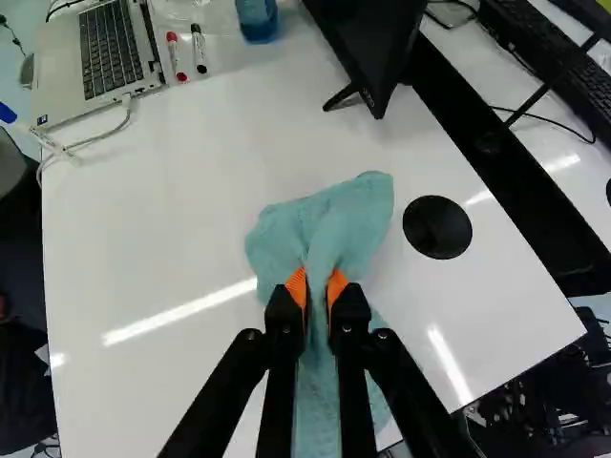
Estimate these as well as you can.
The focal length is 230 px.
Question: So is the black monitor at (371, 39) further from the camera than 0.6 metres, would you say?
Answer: no

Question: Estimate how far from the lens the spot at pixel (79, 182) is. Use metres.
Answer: 0.319

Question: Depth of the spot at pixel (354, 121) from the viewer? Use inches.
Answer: 13.8

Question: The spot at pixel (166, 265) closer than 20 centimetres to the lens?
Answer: no

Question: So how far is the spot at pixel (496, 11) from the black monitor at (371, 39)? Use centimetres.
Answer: 34.4

